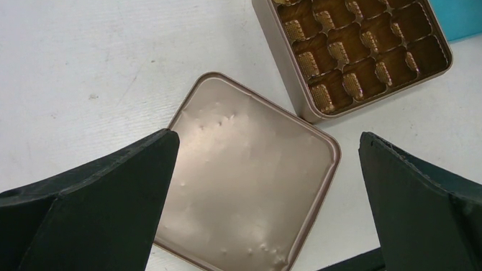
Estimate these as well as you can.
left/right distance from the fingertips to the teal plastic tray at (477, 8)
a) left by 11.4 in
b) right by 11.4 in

b)

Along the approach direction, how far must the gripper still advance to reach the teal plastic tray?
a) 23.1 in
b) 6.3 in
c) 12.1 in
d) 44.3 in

c)

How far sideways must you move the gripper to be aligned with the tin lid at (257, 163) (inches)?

Left by 0.7 in.

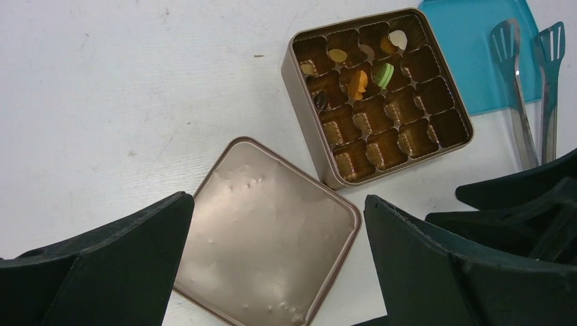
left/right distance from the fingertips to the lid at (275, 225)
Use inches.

Left by 0.4 in.

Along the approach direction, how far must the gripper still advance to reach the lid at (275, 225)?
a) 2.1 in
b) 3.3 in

b)

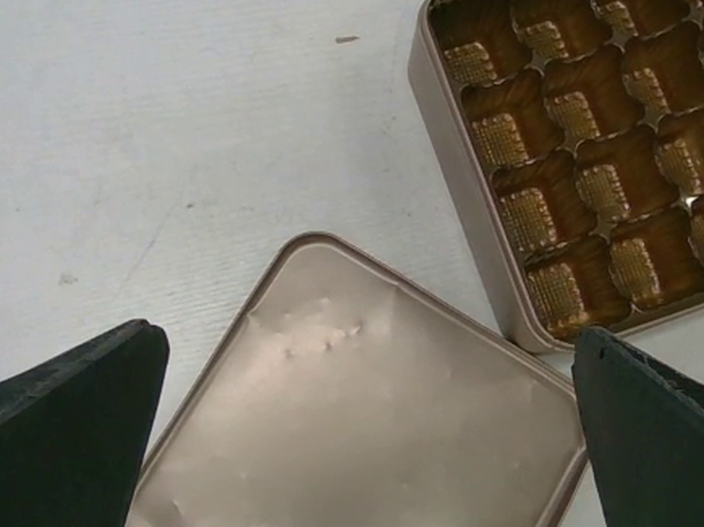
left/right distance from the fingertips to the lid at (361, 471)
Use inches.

Left by 0.4 in.

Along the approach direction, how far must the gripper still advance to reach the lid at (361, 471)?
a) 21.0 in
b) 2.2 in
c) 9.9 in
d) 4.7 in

b)

